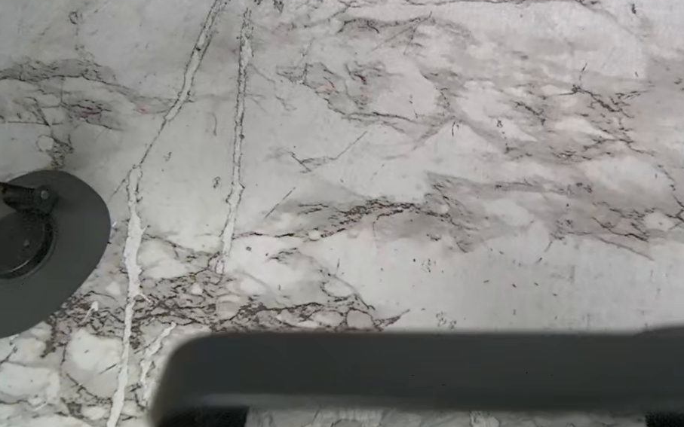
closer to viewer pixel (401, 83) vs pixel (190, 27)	pixel (401, 83)
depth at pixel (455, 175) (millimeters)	259
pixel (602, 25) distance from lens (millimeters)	283
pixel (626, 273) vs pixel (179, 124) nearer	pixel (626, 273)
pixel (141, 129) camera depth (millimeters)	313
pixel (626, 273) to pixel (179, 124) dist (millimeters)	250
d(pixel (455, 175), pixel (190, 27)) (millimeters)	197
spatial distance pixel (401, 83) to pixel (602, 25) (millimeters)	127
